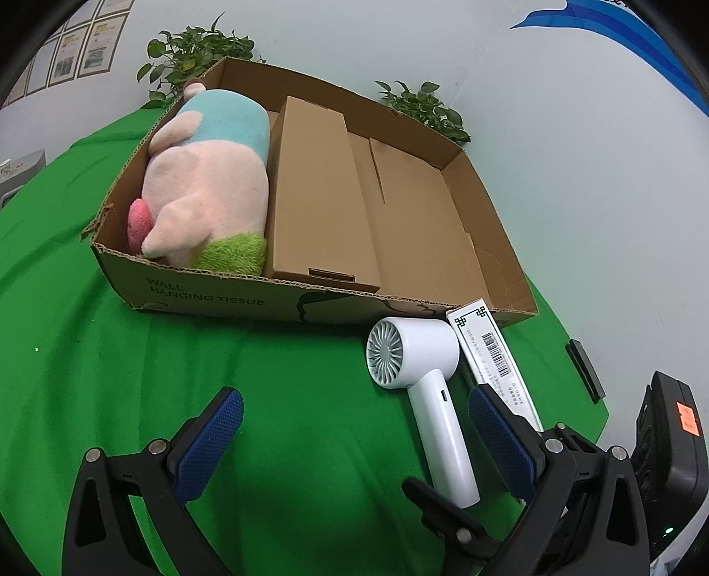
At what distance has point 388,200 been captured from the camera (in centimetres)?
35.5

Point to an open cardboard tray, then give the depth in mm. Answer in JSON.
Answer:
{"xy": [426, 222], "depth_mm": 376}

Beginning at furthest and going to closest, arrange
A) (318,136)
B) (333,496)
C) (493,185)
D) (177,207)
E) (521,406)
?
(493,185)
(318,136)
(521,406)
(333,496)
(177,207)

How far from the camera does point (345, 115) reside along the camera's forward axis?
362 millimetres

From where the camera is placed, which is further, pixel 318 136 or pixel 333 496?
pixel 318 136

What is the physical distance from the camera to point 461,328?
0.714 ft

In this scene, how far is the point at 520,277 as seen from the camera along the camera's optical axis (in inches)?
13.27

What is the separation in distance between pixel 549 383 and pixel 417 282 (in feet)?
0.960

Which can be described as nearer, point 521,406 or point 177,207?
point 177,207

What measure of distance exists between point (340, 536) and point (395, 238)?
12.18 inches

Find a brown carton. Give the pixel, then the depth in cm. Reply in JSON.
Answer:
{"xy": [319, 195], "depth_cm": 20.2}

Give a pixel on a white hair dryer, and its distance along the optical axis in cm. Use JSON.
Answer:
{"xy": [426, 390], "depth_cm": 19.0}

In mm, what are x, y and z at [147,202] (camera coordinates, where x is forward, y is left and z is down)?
(120, 125, -63)

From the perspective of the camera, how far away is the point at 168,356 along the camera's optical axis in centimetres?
15.2

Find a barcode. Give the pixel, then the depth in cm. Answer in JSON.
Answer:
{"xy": [494, 359], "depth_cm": 19.5}

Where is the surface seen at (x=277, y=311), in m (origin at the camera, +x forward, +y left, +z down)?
(0.192, 0.056, 0.002)

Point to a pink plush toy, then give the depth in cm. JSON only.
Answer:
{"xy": [213, 186], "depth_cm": 13.5}

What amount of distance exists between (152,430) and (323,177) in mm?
229

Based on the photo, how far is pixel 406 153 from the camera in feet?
1.461

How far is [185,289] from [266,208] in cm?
7.8

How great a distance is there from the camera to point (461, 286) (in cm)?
35.4

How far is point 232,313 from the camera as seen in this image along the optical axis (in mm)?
185
